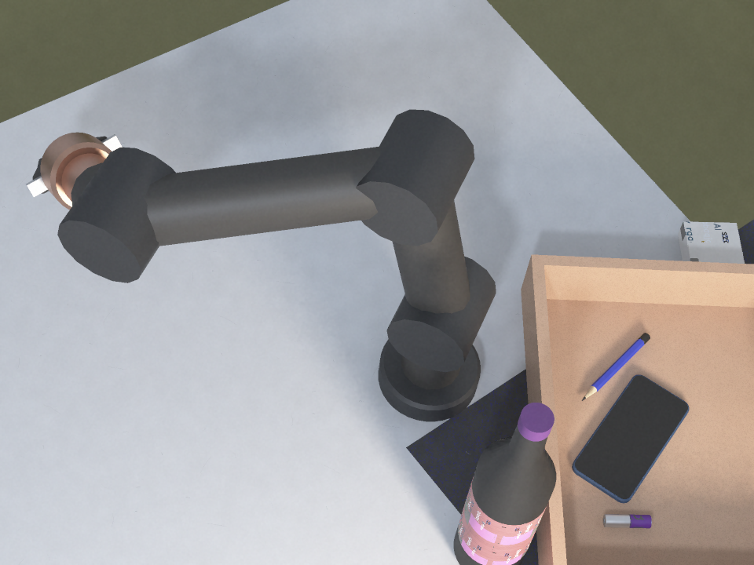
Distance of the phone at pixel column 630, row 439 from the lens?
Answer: The phone at pixel column 630, row 439 sits about 1.54 metres away.
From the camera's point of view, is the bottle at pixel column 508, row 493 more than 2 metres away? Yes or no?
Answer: no
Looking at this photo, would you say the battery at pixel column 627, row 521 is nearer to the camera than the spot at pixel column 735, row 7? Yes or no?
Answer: yes
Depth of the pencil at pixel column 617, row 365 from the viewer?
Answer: 1.58 metres or so.
